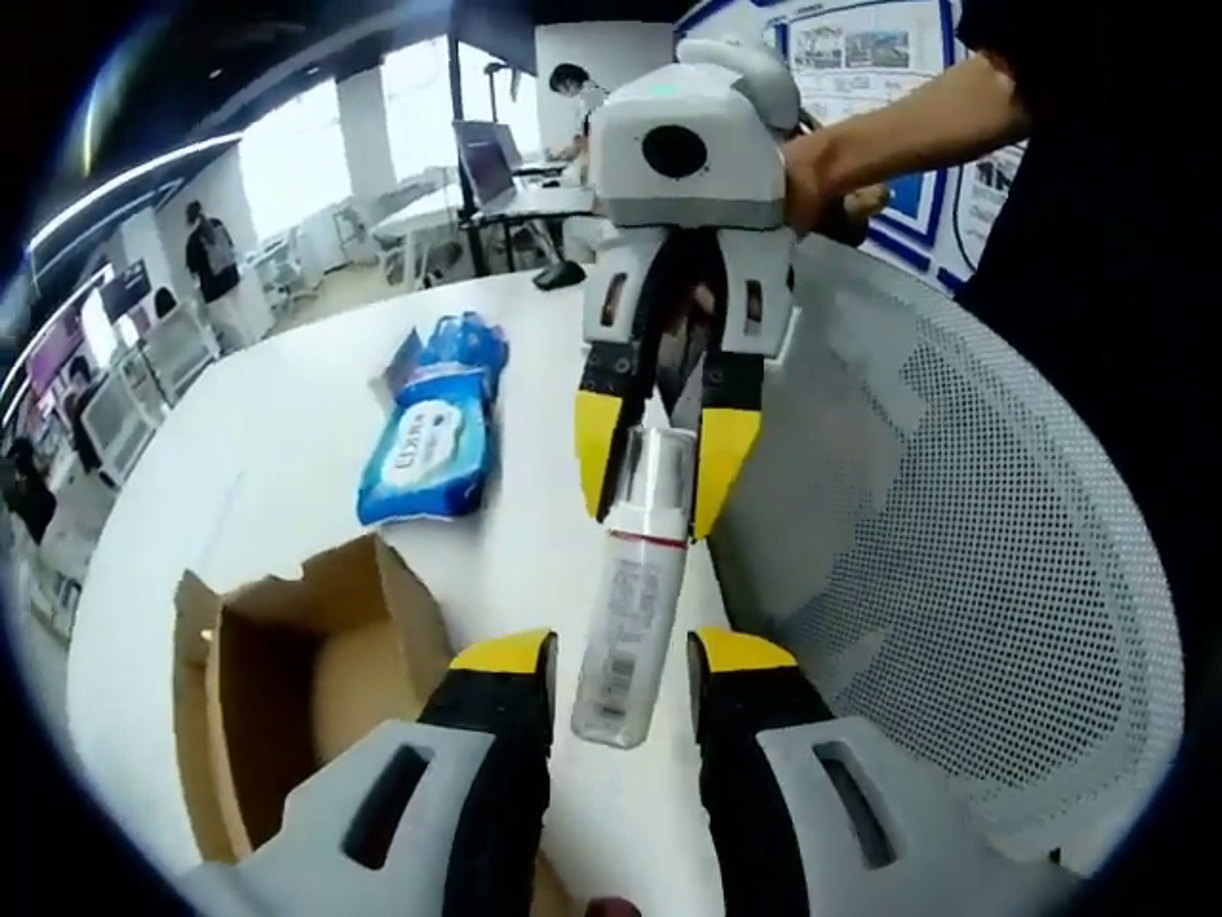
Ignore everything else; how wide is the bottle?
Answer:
2.6 centimeters.
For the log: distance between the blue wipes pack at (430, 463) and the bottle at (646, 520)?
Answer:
25.4 centimeters.
